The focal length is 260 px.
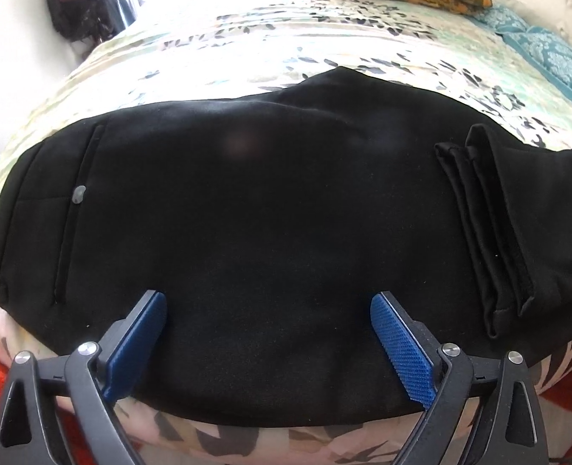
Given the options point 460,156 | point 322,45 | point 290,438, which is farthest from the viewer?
point 322,45

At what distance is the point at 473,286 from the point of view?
4.49 inches

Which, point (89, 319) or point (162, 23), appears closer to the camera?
point (89, 319)

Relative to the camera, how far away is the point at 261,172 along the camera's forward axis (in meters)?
0.137

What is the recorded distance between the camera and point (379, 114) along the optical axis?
0.181 m

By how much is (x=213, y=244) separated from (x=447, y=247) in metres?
0.124

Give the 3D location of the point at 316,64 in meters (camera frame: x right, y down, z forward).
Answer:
(0.040, -0.199, 0.267)

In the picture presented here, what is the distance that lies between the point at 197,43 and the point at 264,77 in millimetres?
236

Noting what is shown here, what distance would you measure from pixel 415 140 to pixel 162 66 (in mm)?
376

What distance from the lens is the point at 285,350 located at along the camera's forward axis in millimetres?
98

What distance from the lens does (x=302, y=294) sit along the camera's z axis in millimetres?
112

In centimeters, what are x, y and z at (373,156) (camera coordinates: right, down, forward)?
(5.6, -4.7, 15.4)

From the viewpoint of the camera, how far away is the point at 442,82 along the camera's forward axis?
259 millimetres

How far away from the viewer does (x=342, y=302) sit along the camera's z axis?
0.110 metres

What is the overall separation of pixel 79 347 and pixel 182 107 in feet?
0.495

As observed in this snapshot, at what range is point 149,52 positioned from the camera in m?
0.377

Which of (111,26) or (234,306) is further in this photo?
(111,26)

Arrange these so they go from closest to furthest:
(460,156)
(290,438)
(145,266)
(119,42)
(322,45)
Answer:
1. (290,438)
2. (145,266)
3. (460,156)
4. (322,45)
5. (119,42)

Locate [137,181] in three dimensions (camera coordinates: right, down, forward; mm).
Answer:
(-82, -28, 126)

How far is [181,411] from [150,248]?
79mm

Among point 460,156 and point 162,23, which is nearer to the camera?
point 460,156

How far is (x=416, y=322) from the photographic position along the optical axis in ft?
0.283

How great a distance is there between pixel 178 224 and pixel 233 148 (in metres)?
0.052
